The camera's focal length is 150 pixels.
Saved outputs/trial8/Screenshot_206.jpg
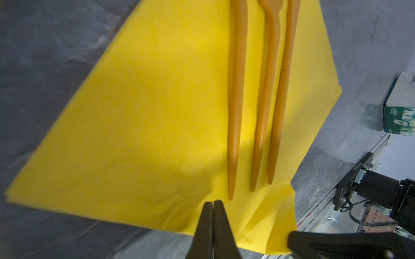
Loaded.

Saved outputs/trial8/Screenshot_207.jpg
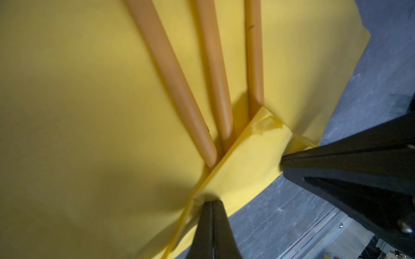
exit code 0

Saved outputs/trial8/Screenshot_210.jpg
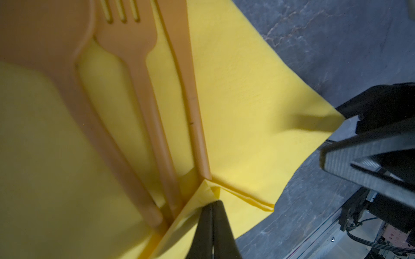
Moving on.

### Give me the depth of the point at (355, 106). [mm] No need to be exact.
roughly 117 millimeters

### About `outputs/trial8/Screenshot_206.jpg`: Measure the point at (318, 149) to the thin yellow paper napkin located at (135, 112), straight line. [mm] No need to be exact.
roughly 229 millimeters

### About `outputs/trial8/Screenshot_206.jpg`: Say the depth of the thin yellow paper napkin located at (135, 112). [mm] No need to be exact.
roughly 69 millimeters

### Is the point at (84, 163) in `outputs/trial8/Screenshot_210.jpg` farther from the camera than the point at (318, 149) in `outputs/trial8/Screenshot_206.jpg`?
nope

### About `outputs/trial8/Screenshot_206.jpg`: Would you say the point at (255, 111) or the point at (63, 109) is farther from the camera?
the point at (255, 111)

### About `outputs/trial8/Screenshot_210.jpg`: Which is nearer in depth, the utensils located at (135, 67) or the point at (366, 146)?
the utensils located at (135, 67)

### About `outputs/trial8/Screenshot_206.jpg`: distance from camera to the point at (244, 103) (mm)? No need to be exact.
roughly 105 millimeters

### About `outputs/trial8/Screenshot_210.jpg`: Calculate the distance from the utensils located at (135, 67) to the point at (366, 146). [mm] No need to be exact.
roughly 130 millimeters

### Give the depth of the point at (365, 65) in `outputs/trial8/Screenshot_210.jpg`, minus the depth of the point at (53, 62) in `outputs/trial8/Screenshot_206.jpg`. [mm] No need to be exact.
107 millimeters

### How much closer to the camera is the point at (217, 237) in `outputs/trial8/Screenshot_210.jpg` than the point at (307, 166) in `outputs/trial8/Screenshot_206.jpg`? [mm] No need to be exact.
132 millimeters

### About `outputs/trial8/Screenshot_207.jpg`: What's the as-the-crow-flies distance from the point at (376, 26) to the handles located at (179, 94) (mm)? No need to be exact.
roughly 187 millimeters

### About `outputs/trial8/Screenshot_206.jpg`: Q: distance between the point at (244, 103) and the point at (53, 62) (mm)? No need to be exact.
roughly 97 millimeters

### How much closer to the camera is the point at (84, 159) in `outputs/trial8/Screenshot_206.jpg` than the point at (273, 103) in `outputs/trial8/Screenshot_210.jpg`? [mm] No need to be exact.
41 millimeters

